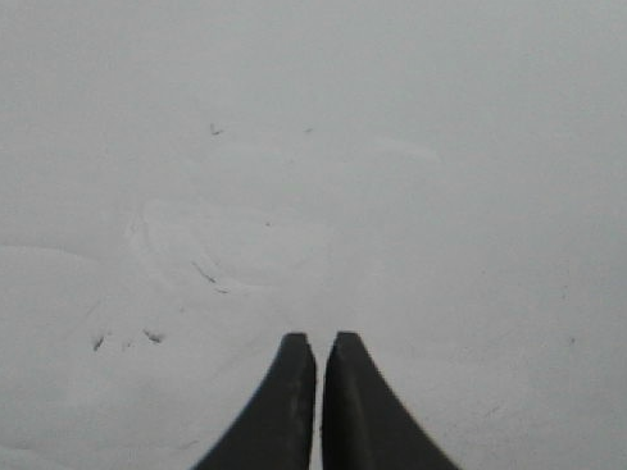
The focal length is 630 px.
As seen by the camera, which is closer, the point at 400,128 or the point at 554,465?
the point at 400,128

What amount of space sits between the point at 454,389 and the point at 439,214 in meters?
0.08

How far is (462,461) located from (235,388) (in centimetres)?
11.3

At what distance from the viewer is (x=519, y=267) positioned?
253 mm

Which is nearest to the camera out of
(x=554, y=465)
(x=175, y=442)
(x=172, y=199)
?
(x=172, y=199)

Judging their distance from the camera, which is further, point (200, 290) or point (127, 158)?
point (200, 290)

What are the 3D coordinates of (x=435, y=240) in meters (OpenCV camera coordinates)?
(0.046, 0.002, 0.236)

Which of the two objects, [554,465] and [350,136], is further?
[554,465]

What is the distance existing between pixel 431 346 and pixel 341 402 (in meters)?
0.17

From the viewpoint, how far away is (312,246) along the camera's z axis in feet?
0.73

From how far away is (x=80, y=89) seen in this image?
18.3 cm

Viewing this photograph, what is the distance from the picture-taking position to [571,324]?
27.2cm

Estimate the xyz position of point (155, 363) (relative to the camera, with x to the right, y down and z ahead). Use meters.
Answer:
(-0.053, 0.043, 0.218)

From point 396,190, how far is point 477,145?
3.5cm

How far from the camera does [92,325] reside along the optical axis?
20.7 cm

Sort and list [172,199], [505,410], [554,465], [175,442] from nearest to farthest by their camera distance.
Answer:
[172,199]
[175,442]
[505,410]
[554,465]

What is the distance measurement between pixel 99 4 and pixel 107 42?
0.43 inches

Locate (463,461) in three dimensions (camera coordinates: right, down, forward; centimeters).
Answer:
(6.5, 9.8, 28.1)

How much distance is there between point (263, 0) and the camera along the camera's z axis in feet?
0.64

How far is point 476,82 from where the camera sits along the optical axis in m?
0.22

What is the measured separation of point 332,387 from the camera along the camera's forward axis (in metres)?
0.10

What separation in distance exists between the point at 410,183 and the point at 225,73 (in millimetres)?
77

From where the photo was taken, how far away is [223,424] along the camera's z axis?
235 millimetres
